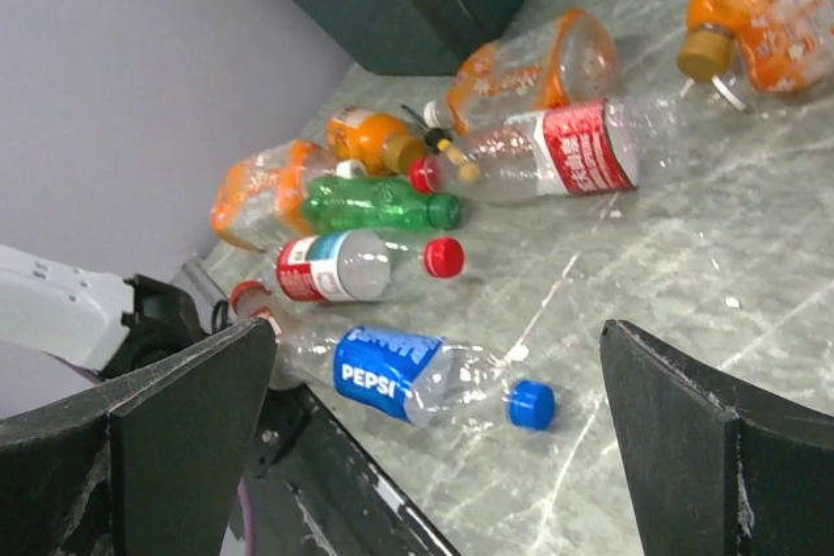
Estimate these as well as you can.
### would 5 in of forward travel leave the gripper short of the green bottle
Yes

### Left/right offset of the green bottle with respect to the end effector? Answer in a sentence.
With respect to the gripper tips, the lateral displacement of the green bottle is 3.2 in left.

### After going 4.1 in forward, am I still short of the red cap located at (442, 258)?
Yes

